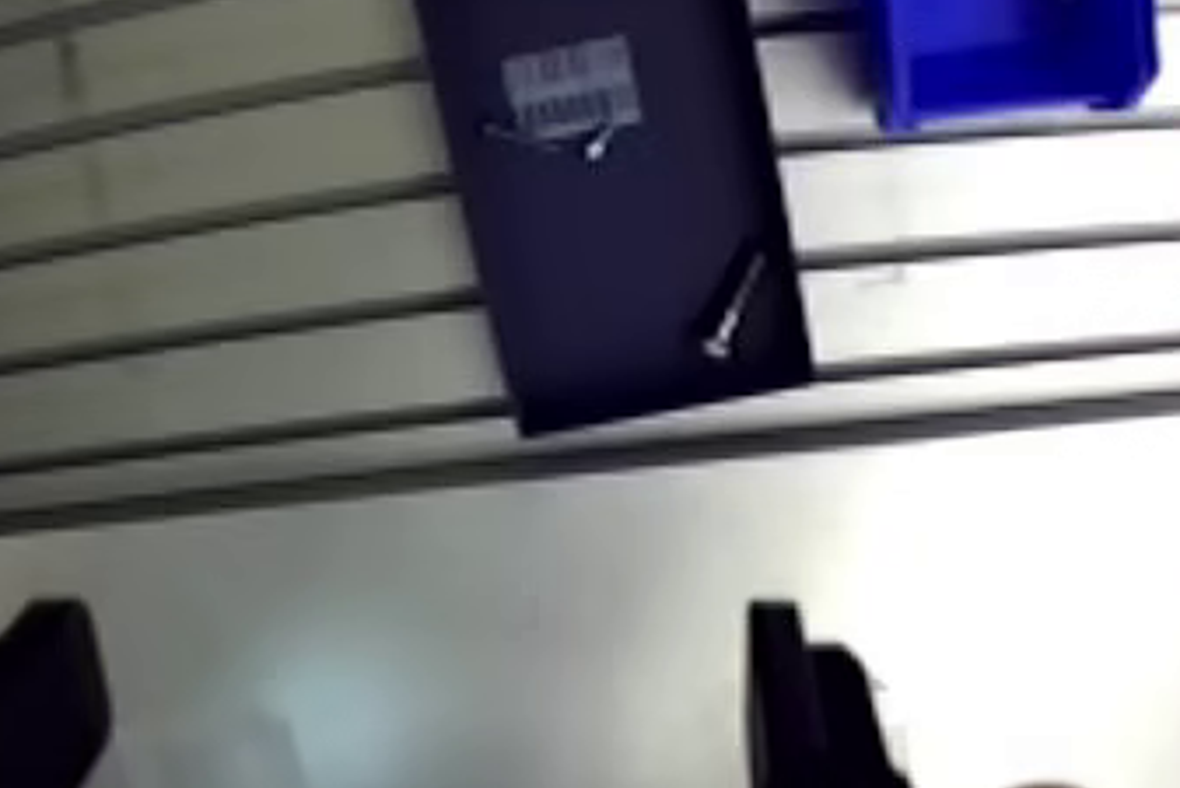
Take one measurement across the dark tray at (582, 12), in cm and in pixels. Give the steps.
True size ≈ 12.9 cm
Edge pixels: (456, 188), (768, 125)
Apparent size = √((768 - 456)² + (188 - 125)²) = 318 px
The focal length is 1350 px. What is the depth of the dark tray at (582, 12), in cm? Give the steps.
Depth = focal length · true size / apparent size = 1350 · 12.9 / 318 = 54.8 cm
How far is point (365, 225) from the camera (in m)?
0.55
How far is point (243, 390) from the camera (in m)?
0.58
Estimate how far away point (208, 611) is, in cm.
61.2
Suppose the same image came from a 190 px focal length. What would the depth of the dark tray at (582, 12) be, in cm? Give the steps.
Depth = focal length · true size / apparent size = 190 · 12.9 / 318 = 7.7 cm
